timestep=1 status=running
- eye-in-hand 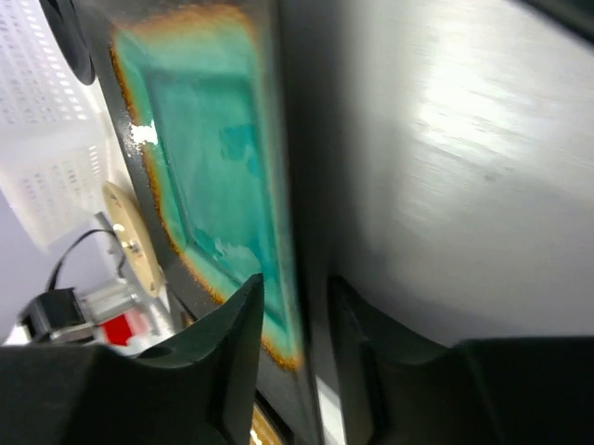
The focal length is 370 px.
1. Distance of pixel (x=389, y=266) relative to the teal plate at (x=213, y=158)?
As the crow flies, the teal plate at (x=213, y=158) to pixel (x=389, y=266) is 0.097 m.
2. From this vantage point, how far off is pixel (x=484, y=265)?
The camera is separated from pixel (x=484, y=265) by 0.095 m.
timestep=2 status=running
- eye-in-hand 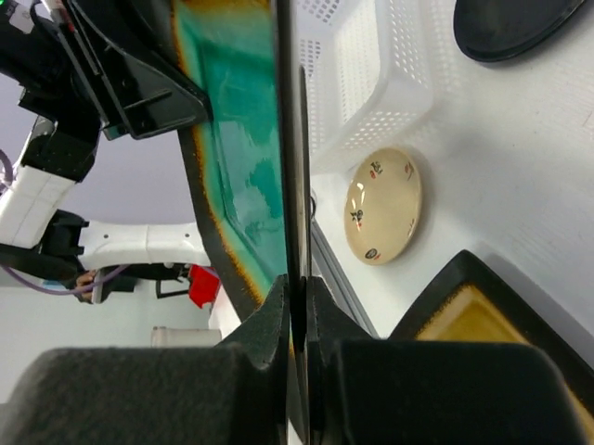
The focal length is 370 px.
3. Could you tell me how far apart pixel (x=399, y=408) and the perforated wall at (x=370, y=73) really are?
The real-world distance between pixel (x=399, y=408) and the perforated wall at (x=370, y=73) is approximately 0.573 m.
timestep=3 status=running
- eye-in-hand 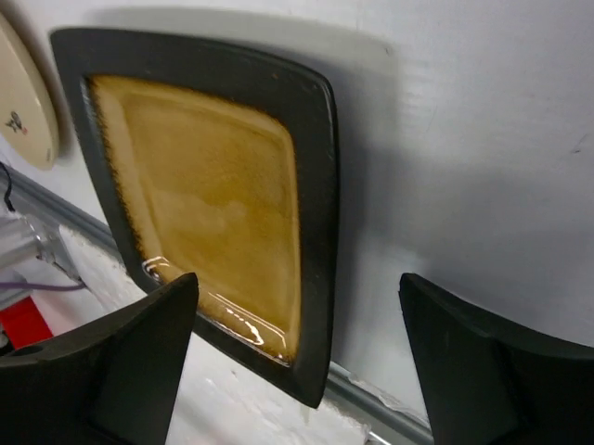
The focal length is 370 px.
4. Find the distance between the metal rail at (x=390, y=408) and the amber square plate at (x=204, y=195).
As the crow flies, the metal rail at (x=390, y=408) to the amber square plate at (x=204, y=195) is 0.163 m.
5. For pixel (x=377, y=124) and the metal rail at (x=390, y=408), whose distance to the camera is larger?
Ranking pixel (x=377, y=124) and the metal rail at (x=390, y=408) by depth, the farther comes out as the metal rail at (x=390, y=408).
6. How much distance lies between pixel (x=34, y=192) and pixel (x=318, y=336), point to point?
The real-world distance between pixel (x=34, y=192) and pixel (x=318, y=336) is approximately 0.427 m.
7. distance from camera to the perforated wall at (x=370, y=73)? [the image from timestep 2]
The perforated wall at (x=370, y=73) appears at a camera distance of 0.542 m.
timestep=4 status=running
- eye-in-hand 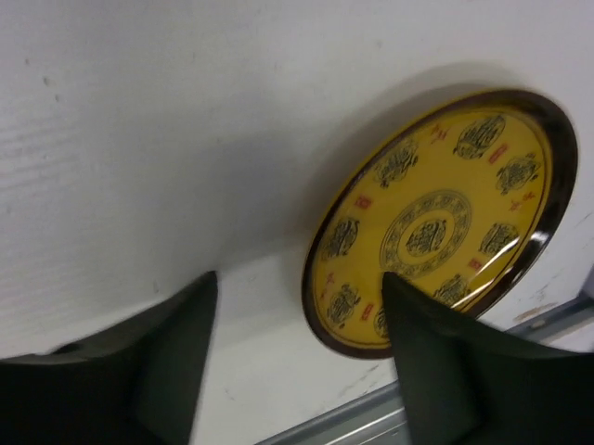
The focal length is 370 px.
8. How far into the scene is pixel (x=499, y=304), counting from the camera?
The distance from the camera to pixel (x=499, y=304) is 0.268 m.
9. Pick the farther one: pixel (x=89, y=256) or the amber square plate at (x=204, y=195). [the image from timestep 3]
As for pixel (x=89, y=256) and the amber square plate at (x=204, y=195), the farther away is pixel (x=89, y=256).
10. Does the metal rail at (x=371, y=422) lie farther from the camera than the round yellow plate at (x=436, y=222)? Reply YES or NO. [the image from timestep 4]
YES
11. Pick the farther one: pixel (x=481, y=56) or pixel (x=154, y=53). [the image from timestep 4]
Of pixel (x=481, y=56) and pixel (x=154, y=53), the camera is farther from pixel (x=481, y=56).
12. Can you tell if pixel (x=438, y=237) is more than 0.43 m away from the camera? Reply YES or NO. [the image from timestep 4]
NO
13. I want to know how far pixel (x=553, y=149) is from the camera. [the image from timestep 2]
The image puts pixel (x=553, y=149) at a depth of 0.295 m.
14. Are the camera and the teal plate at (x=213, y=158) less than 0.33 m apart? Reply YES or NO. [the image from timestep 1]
YES
